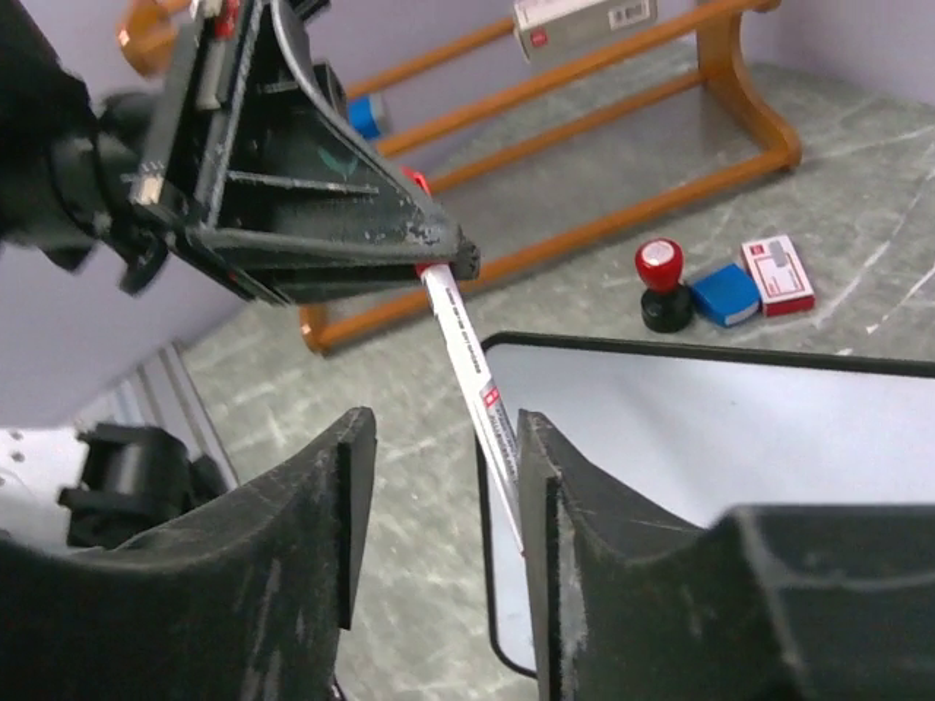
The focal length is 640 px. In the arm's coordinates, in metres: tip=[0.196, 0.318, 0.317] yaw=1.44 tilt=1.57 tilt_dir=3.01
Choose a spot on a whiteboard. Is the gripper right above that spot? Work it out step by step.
Whiteboard: at (720, 427)
Where the gripper would land: below the image
Offset right in the image ≈ 0.075 m
Offset up in the image ≈ 0.071 m
Image right, in the arm's axes = (cos(yaw), sin(yaw)) = (cos(1.44), sin(1.44)) = (0.130, 0.991)
Image up, in the arm's axes = (-sin(yaw), cos(yaw)) = (-0.991, 0.130)
Move = offset right × image right + offset up × image up = 0.075 × (0.130, 0.991) + 0.071 × (-0.991, 0.130) = (-0.061, 0.084) m
New position = tip + move = (0.196, 0.318) + (-0.061, 0.084) = (0.135, 0.402) m
Distance to move = √((-0.061)² + 0.084²) = 0.104 m
Lined up (within 0.02 m)? 0.104 ≥ 0.02, so no
